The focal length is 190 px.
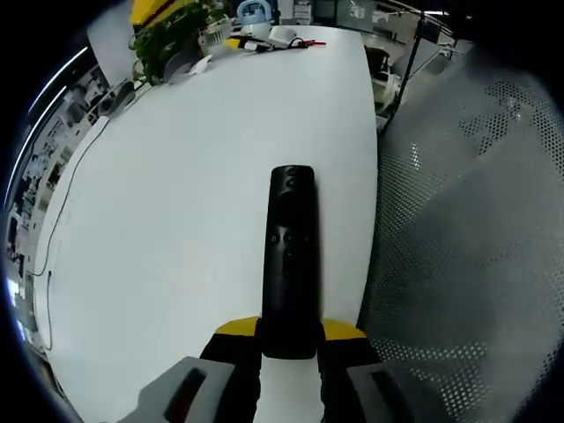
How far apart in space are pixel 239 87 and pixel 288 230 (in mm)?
284

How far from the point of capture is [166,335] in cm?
11.6

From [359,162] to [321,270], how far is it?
4.42 inches

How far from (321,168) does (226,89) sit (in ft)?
0.809

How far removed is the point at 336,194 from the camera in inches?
6.20

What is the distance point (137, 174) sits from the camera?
186 millimetres

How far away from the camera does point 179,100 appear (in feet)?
0.847

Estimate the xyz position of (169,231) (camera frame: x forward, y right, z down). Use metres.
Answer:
(0.152, -0.117, 0.006)

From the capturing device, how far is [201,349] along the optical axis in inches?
4.44

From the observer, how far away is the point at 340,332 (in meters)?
0.083

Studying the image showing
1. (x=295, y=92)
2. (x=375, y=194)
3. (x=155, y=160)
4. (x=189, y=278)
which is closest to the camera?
(x=189, y=278)

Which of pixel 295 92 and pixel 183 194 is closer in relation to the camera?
pixel 183 194

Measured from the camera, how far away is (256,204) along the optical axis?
6.19 inches

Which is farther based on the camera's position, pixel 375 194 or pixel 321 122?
pixel 321 122

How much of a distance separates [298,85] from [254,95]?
7.3 centimetres

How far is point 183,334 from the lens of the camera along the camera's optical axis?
0.117 meters

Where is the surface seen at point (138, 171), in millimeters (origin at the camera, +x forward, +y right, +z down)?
(187, -212, -74)

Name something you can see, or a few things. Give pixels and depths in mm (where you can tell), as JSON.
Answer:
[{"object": "white table", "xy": [176, 176], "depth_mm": 175}, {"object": "remote control", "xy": [290, 256], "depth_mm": 112}, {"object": "potted plant", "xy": [167, 35]}]
